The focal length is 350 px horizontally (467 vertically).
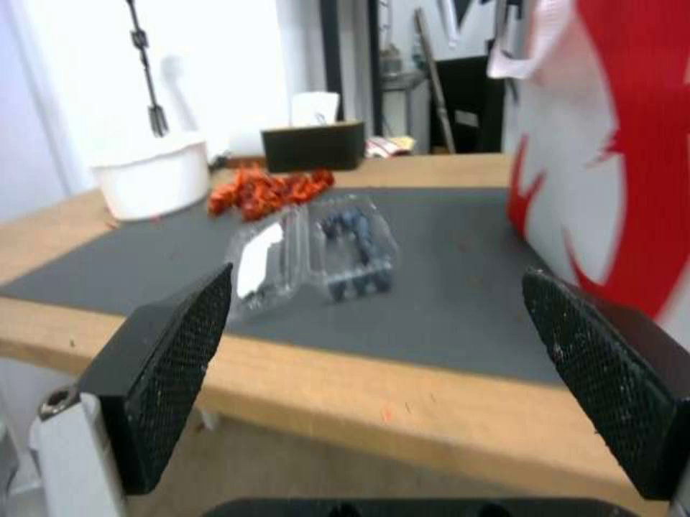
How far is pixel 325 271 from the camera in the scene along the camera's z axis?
16.08 inches

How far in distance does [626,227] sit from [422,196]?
0.38 meters

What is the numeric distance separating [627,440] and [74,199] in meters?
1.08

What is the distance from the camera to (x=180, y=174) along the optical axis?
25.97 inches

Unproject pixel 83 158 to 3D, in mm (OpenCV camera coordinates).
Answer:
(-874, -255, 1146)

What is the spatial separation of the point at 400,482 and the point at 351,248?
83.0cm

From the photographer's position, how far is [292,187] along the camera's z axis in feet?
2.17

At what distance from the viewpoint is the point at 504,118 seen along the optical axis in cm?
212.1

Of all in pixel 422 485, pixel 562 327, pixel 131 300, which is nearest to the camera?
pixel 562 327

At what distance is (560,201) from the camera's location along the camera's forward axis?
12.13 inches

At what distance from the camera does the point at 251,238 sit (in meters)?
0.49

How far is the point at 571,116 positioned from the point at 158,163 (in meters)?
0.63

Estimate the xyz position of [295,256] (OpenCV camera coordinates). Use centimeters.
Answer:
(-6.0, -0.3, 41.8)

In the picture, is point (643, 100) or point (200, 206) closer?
point (643, 100)

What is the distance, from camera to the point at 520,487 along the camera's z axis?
0.21 metres

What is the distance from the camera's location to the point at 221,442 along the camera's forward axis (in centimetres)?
126.1

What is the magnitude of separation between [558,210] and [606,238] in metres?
0.06

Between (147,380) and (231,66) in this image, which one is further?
(231,66)

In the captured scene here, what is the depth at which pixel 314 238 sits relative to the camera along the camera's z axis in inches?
19.60

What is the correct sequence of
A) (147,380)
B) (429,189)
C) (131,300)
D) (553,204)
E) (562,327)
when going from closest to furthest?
(147,380)
(562,327)
(553,204)
(131,300)
(429,189)

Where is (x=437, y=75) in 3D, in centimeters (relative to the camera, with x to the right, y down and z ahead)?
(66.9, -101.6, 254.3)

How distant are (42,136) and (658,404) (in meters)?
1.51

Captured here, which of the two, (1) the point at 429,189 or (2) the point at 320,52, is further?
(2) the point at 320,52
